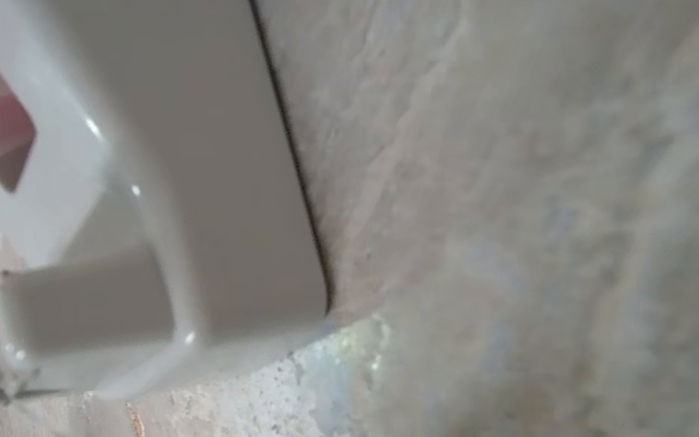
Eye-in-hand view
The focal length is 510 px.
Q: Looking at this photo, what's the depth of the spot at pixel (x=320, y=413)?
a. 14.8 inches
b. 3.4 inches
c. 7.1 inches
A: b
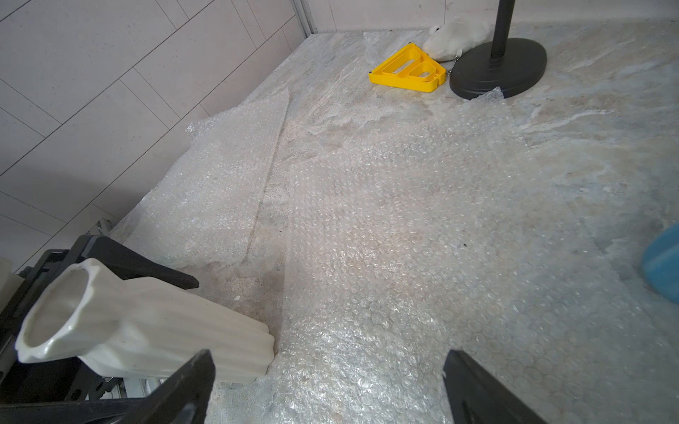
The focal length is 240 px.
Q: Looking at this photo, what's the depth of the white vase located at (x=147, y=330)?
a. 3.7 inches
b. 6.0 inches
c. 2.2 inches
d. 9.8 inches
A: b
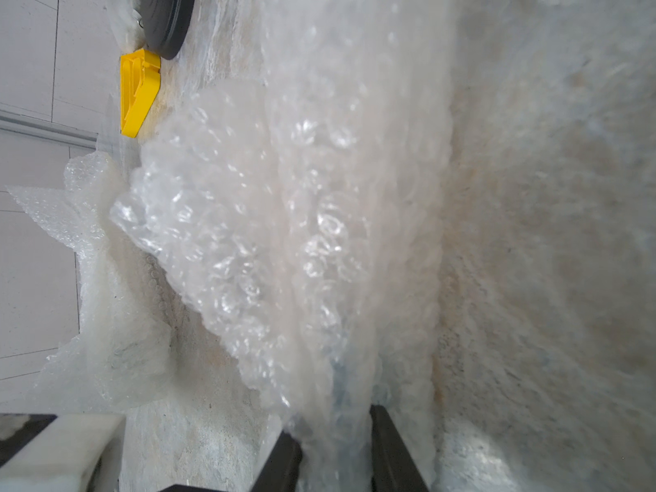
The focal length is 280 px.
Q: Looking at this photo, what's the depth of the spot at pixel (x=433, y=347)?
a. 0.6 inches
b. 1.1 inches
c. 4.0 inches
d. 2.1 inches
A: c
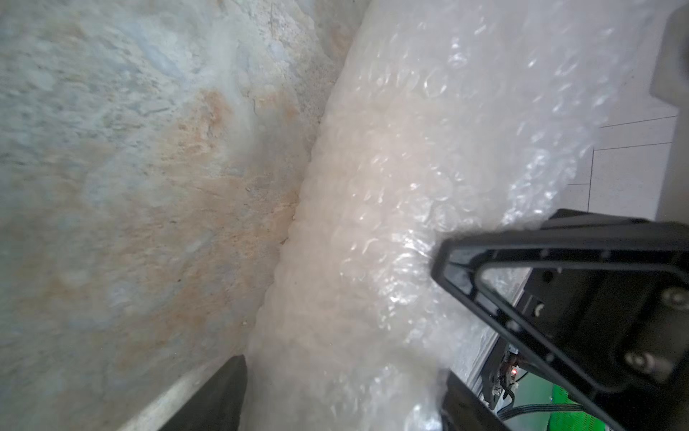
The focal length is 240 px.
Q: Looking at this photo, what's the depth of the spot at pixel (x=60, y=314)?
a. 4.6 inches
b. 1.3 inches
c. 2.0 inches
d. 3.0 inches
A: d
